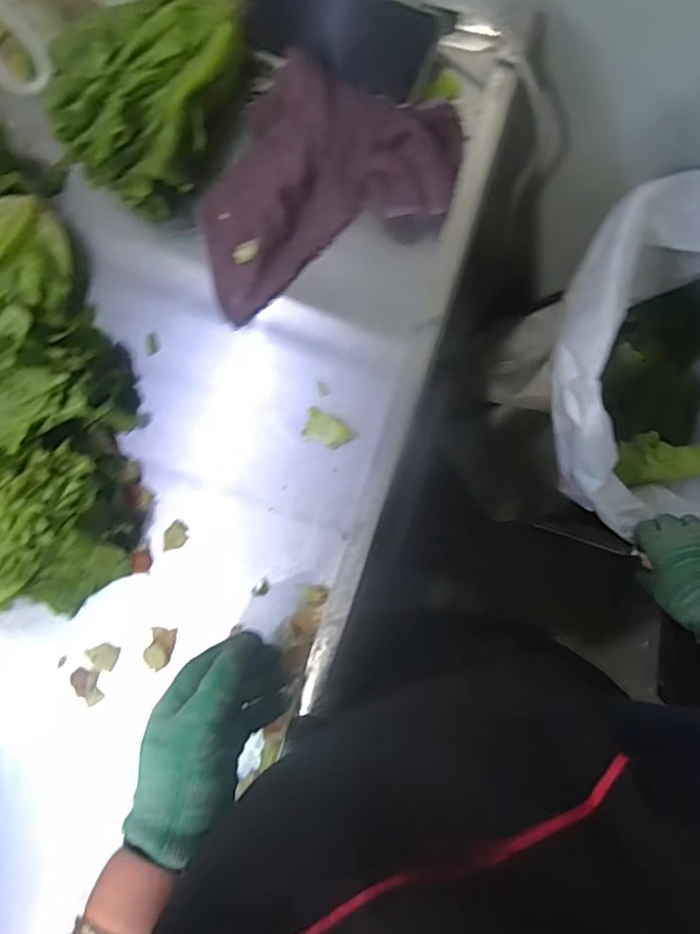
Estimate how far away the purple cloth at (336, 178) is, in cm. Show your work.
Edges: (225, 317), (455, 108)
Physical span ≈ 24.2 cm
Span in the image = √((455 - 225)² + (317 - 108)²) = 311 px
Focal length ≈ 580 px
Depth = focal length · physical span / span in the image = 580 · 24.2 / 311 = 45.1 cm
